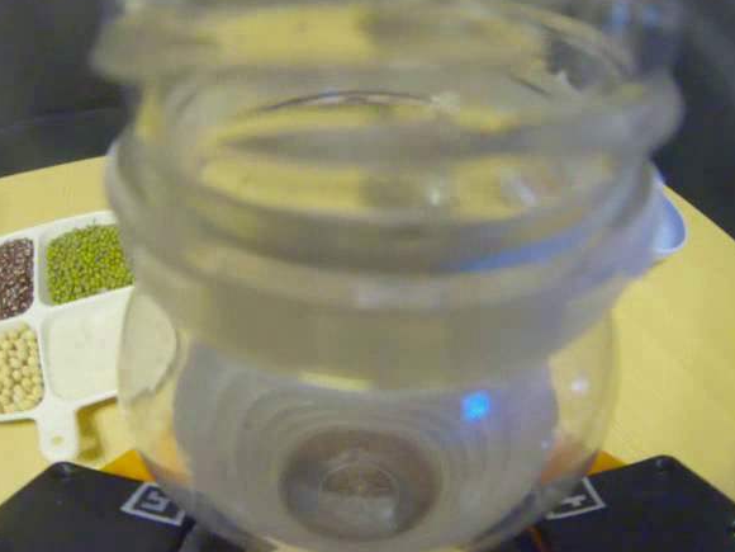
- Which one is more in the foreground, the point at (701, 72) or the point at (641, 397)? Tell me briefly.
- The point at (641, 397) is closer to the camera.
- Which one is more in the foreground, the point at (63, 362) or the point at (684, 411)? Tell me briefly.
- The point at (63, 362) is closer to the camera.
- Which one is more in the foreground, the point at (23, 352) or the point at (71, 270)? Tell me briefly.
- The point at (23, 352) is closer to the camera.
- What is the distance between the camera and the point at (63, 333)? Tell me briefly.
- It's 15.4 cm away.
